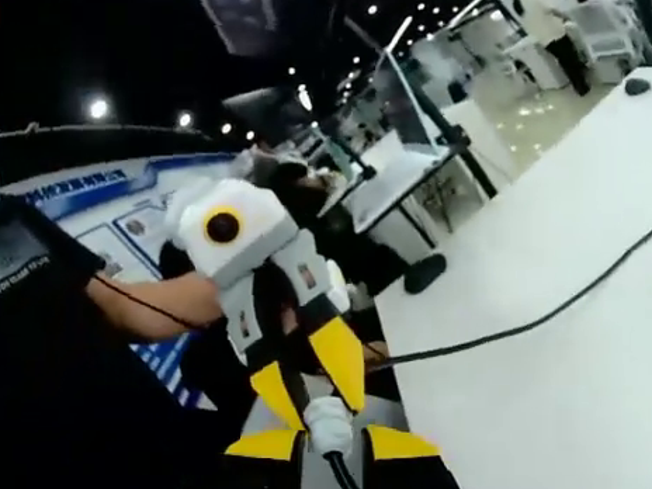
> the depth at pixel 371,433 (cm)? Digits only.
9.1
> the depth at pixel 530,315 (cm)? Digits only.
29.9
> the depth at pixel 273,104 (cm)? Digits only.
131.1
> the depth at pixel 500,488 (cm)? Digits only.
16.2
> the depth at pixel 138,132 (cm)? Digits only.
208.7
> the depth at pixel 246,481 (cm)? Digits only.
5.9
